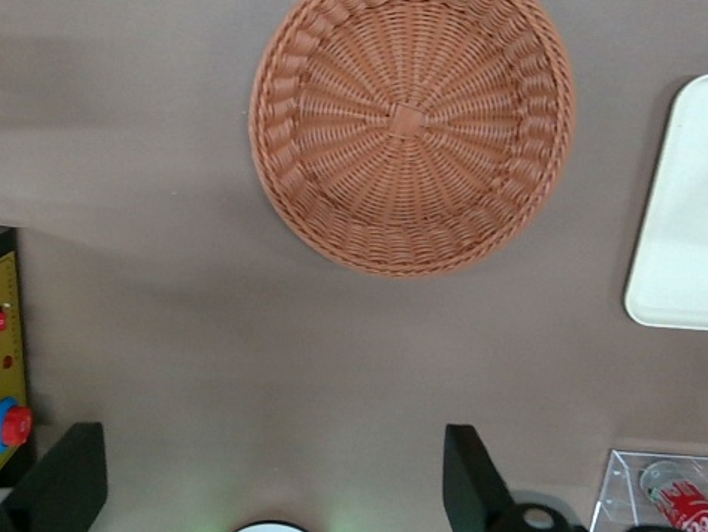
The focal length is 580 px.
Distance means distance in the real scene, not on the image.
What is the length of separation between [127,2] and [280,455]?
1.724 feet

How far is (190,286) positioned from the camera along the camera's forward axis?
0.629 m

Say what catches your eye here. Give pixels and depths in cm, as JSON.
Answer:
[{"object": "tray", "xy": [707, 211], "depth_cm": 61.8}, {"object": "basket", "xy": [411, 109], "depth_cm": 56.5}]

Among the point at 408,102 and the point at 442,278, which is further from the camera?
the point at 442,278

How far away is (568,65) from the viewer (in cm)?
51.0

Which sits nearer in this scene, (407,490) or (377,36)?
(377,36)

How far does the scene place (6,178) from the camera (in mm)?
583

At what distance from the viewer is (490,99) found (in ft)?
1.842

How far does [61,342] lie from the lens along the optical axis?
2.120 feet

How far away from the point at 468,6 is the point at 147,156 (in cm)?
34.4

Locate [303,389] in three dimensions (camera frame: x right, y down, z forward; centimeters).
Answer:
(-5.9, 14.3, 67.6)

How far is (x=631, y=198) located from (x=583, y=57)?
0.154 m

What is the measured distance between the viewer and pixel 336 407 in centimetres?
68.5

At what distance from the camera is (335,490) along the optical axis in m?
0.724

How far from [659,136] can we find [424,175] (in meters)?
0.239

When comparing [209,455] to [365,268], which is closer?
[365,268]

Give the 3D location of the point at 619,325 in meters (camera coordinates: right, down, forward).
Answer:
(0.294, 0.065, 0.661)

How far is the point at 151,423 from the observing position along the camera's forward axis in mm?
684
